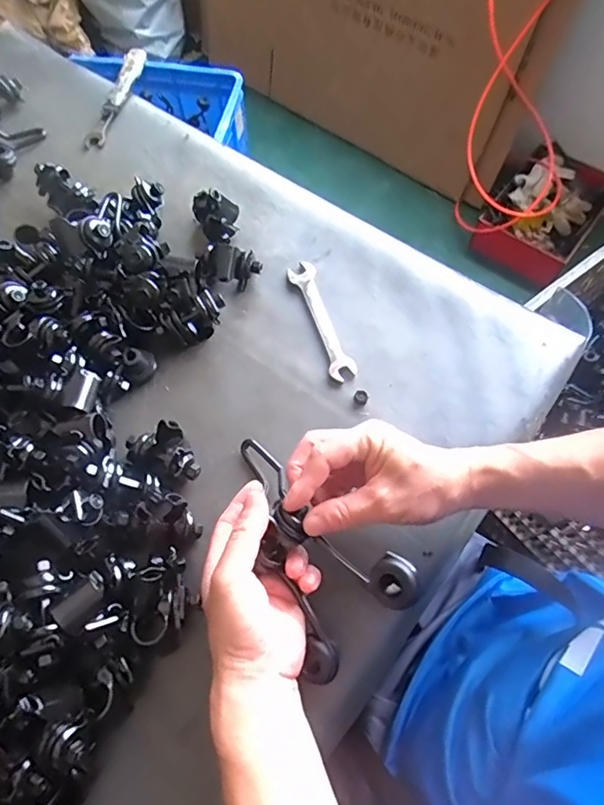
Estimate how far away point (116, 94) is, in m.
0.63
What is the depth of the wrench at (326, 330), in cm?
50.5
